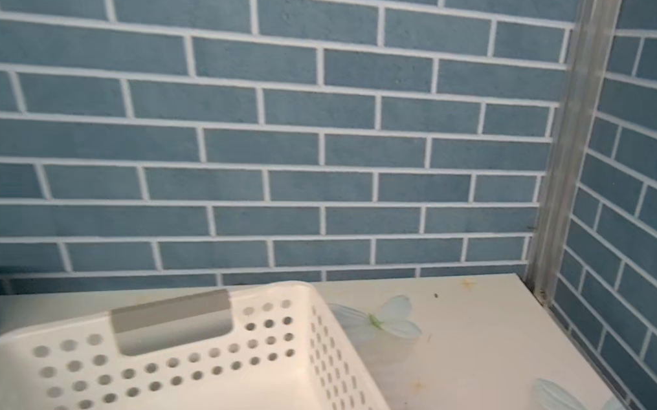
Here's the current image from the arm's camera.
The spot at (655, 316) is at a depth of 15.0 inches.
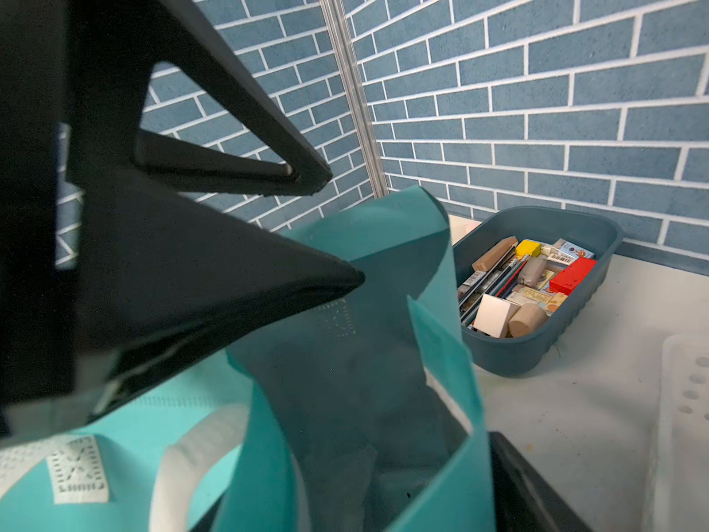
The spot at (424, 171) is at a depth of 27.3 inches.
